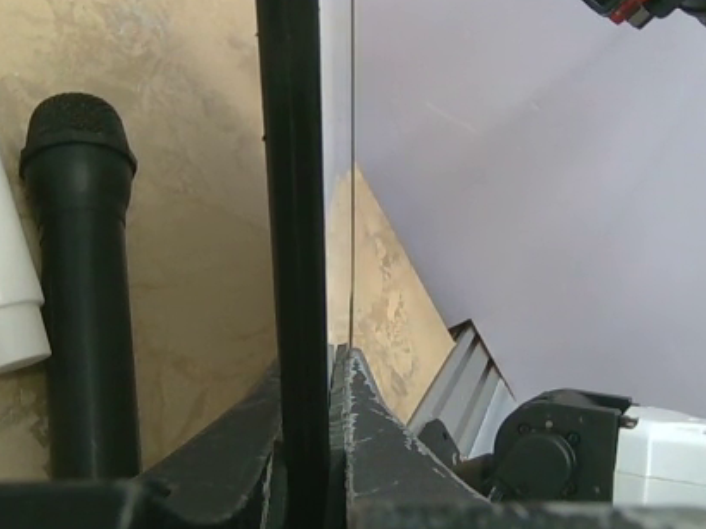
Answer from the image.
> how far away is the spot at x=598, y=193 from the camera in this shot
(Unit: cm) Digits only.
63.1
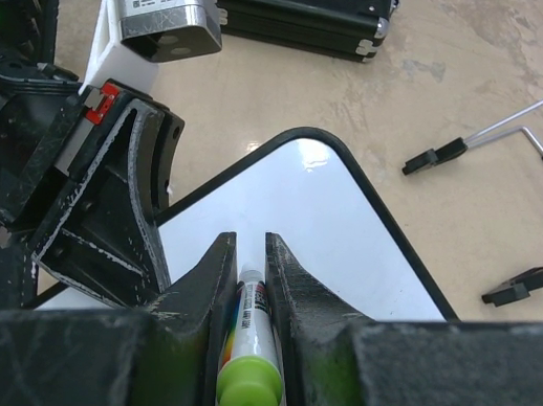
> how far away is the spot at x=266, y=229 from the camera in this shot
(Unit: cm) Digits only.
21.2
